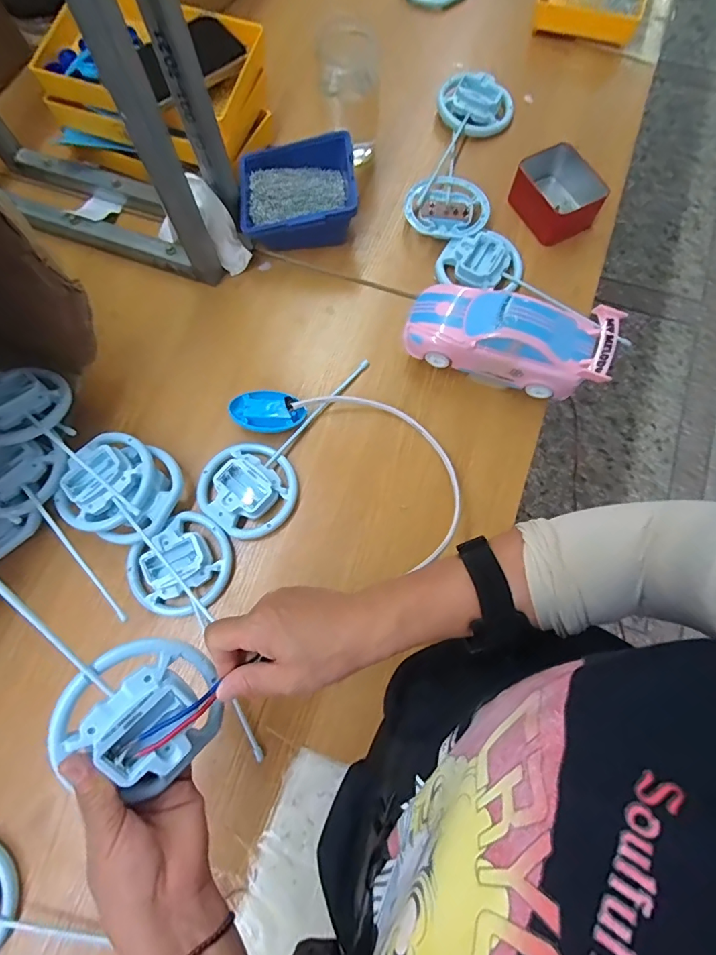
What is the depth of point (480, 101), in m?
0.59
